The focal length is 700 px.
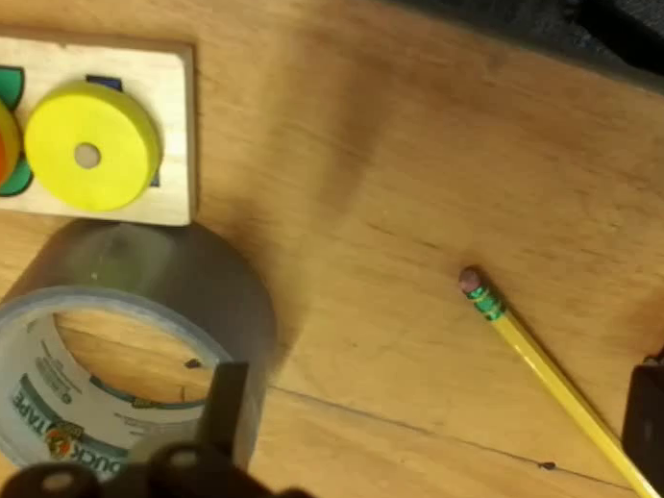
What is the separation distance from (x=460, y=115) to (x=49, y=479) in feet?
0.494

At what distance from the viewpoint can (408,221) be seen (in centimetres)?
22.6

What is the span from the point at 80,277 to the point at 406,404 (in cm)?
13.2

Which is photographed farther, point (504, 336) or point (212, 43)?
point (504, 336)

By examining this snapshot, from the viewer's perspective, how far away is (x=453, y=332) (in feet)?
0.810

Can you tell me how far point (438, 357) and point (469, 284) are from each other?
0.118 feet

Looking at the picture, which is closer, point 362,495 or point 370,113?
point 370,113

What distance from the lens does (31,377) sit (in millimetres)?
235

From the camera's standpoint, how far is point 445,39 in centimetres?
19.7

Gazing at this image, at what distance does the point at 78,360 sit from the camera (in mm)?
263

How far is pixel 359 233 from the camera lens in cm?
22.9

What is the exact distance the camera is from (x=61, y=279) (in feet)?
0.632

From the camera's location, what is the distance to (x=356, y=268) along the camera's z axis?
236mm

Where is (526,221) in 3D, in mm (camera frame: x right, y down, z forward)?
(61, -8, 224)

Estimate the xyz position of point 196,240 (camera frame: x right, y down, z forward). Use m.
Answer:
(-0.043, -0.002, 0.224)

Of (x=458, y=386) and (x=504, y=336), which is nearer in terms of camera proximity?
(x=504, y=336)

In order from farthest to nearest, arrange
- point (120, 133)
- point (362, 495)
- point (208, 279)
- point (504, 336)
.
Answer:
point (362, 495), point (504, 336), point (208, 279), point (120, 133)

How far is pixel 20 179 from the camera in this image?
21.2cm

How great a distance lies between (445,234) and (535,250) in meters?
0.030

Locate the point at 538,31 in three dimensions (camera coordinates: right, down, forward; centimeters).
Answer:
(30.1, -31.7, 106.5)

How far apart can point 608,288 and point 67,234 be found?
0.175 m

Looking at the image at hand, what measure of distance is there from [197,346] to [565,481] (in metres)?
0.170

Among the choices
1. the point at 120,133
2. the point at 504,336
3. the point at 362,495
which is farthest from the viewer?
the point at 362,495
